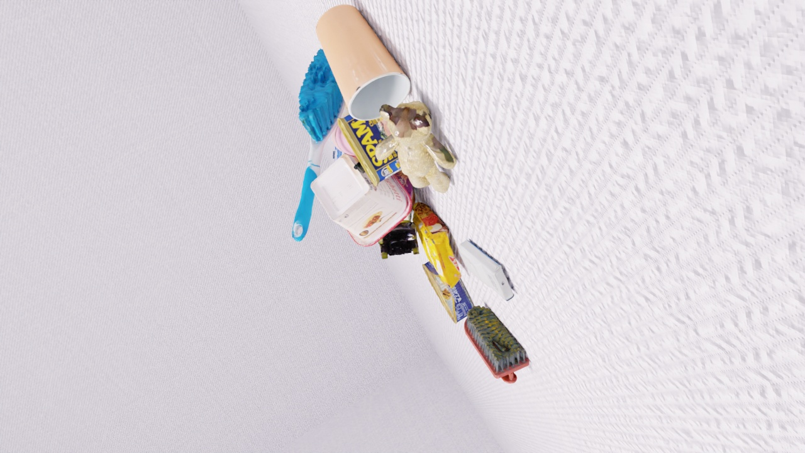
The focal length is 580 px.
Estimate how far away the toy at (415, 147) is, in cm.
68.8
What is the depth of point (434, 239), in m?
0.97
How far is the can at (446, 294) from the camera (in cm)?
114.6
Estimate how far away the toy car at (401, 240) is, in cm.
99.8
